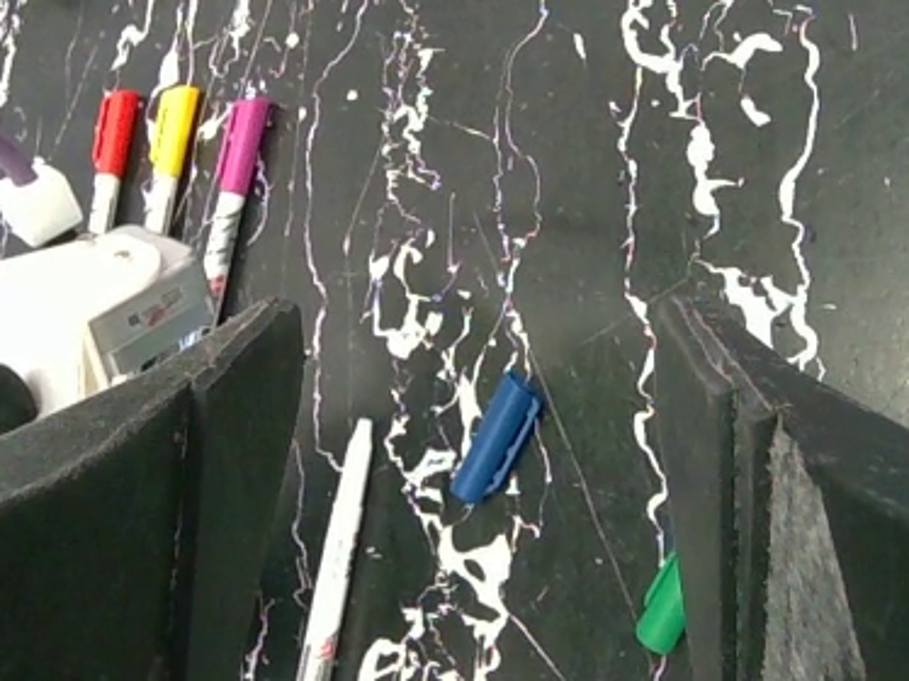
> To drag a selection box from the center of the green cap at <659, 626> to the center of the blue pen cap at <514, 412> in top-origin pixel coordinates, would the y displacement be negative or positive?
negative
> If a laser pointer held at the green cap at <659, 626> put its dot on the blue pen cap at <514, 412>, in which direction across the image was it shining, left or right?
left
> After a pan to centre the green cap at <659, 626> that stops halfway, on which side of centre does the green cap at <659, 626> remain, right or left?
right
